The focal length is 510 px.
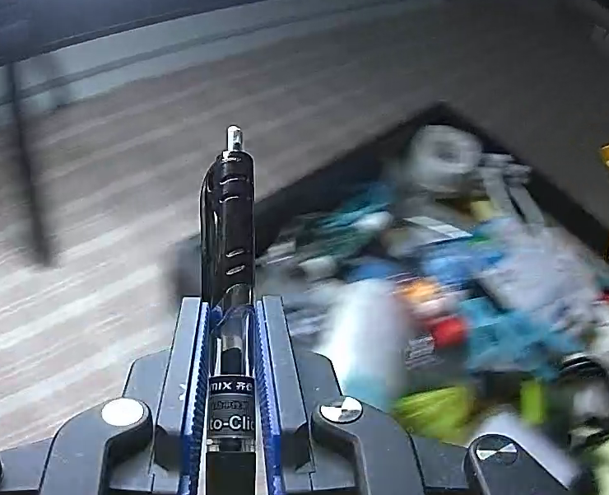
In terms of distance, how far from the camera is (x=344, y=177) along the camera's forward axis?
0.367 metres

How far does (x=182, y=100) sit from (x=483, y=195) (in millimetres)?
278

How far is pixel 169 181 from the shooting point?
0.367 metres

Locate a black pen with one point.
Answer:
[227,281]

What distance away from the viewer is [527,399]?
274 millimetres

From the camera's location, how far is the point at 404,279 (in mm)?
316

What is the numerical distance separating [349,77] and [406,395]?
14.69 inches

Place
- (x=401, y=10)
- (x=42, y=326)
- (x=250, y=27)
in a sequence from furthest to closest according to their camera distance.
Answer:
(x=401, y=10)
(x=250, y=27)
(x=42, y=326)

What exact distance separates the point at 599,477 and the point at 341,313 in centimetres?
18.9

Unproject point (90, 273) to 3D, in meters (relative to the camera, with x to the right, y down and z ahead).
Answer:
(-0.133, 0.019, 0.300)

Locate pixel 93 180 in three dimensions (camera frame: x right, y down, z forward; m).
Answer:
(-0.155, -0.047, 0.349)

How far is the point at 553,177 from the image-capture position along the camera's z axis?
0.498 m

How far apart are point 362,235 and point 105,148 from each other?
20.9 centimetres

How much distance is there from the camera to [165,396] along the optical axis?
0.291 ft

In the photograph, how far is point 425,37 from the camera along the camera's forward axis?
0.655 metres

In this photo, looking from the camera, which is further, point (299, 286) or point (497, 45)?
point (497, 45)

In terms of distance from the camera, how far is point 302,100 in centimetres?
47.7

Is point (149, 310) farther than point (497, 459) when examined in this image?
Yes
